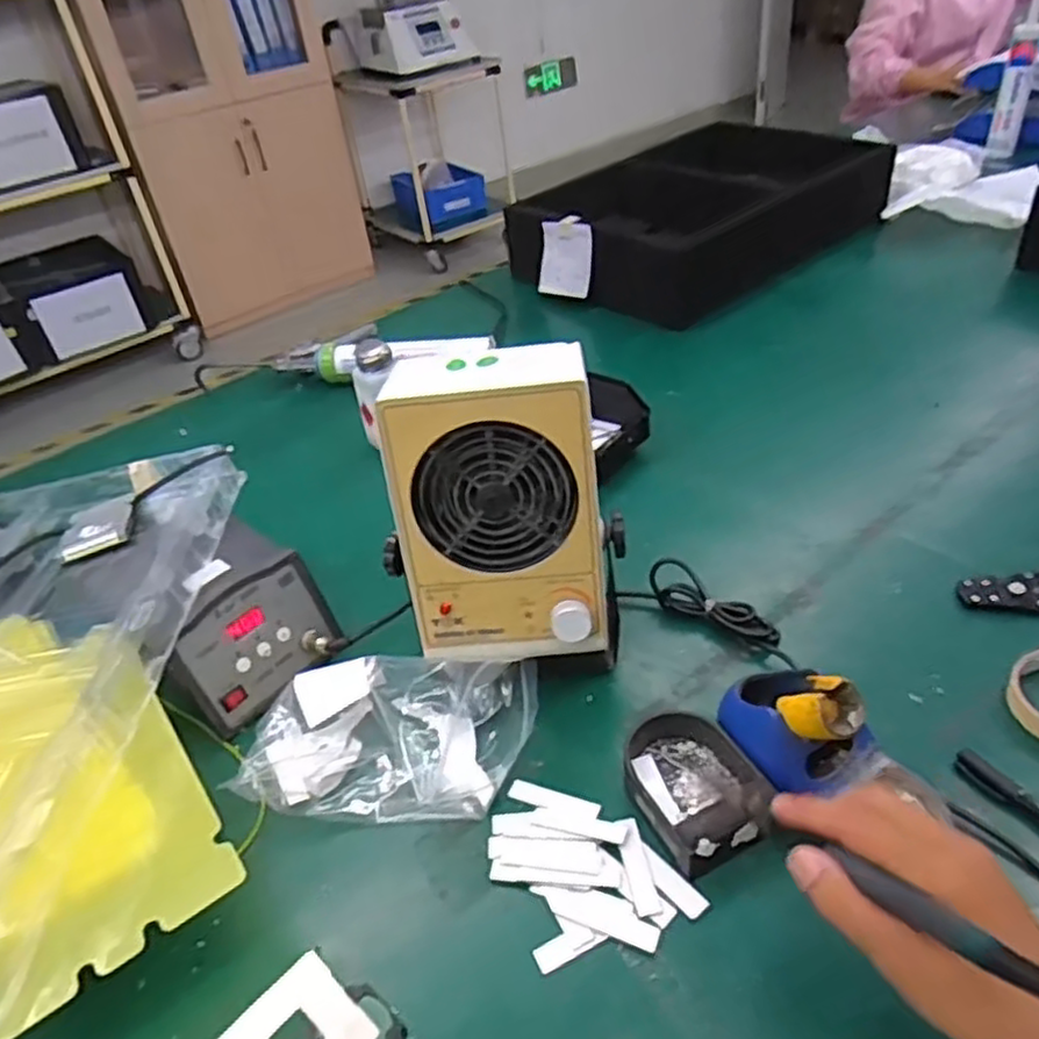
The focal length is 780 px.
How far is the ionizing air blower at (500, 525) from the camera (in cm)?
58.8
